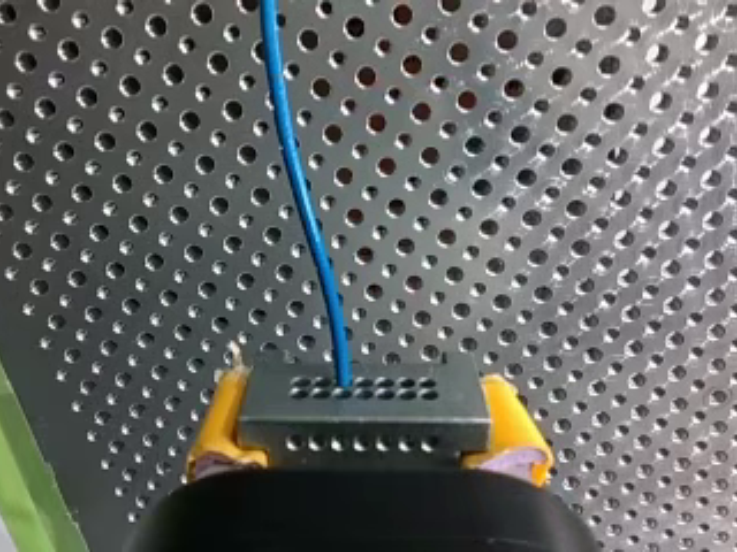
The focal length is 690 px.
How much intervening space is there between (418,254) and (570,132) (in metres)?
0.087

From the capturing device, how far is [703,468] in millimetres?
385

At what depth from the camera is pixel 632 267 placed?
33.6 cm

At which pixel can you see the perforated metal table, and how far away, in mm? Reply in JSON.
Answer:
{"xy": [611, 231], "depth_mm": 328}

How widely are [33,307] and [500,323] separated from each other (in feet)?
0.775

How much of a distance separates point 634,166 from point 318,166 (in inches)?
5.57

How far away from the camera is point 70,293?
34.3 centimetres

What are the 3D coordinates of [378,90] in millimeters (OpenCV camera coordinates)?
(4, -80, 302)

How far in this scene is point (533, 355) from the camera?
356 mm

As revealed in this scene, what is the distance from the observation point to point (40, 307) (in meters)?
0.346

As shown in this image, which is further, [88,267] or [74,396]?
[74,396]

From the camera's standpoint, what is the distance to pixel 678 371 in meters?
0.364

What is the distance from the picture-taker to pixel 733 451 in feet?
1.247

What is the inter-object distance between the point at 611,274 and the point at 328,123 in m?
0.153

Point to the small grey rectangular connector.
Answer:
[365, 403]

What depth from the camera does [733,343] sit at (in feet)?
1.166

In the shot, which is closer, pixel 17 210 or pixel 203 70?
pixel 203 70

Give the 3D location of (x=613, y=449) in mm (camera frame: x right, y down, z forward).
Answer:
(134, 95, 380)

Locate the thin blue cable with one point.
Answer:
(305, 196)
